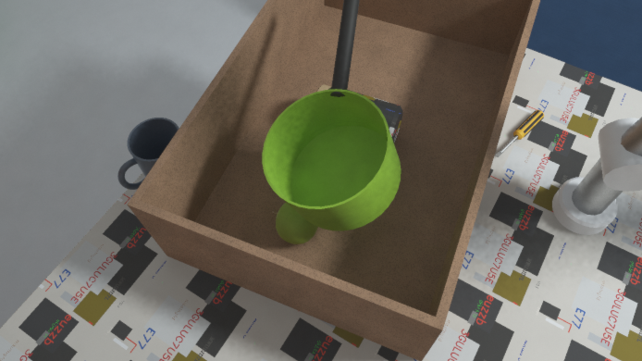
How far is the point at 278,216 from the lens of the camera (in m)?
0.744

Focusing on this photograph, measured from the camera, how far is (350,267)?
76.0cm

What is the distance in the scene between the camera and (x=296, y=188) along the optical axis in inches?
29.30

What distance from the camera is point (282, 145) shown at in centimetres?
72.0

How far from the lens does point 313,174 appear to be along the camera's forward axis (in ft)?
2.444

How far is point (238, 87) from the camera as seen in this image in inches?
31.16

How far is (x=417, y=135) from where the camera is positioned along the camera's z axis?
34.34 inches

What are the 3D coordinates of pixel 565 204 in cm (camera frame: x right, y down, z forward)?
(36.6, 3.5, 76.3)

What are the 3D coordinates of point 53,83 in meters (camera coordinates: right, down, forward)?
(-0.971, -0.351, 1.863)

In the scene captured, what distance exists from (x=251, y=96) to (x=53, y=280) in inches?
16.15

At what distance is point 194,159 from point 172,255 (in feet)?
0.481

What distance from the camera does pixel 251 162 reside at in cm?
85.7

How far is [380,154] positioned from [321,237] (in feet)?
0.530

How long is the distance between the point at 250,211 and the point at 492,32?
545 millimetres

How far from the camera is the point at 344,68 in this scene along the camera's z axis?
26.95 inches

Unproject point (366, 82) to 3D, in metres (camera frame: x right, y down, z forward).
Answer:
(0.084, -0.179, 0.934)
